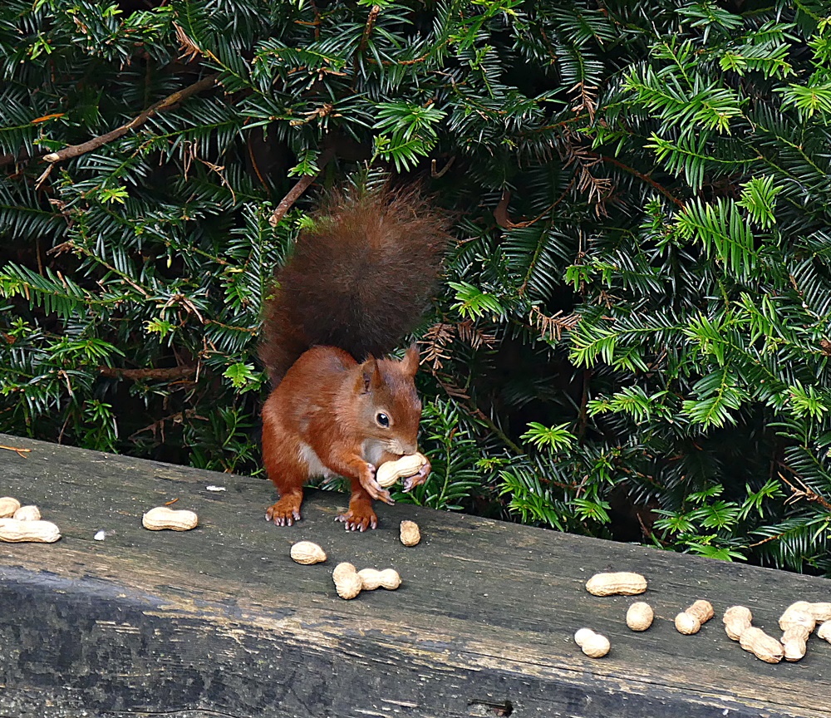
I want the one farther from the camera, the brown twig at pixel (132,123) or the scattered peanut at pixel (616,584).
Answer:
brown twig
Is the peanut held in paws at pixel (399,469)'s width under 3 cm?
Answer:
Yes
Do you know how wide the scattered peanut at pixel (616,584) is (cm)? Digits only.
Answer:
1.3
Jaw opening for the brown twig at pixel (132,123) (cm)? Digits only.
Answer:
0.7
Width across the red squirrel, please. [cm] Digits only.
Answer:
10.7
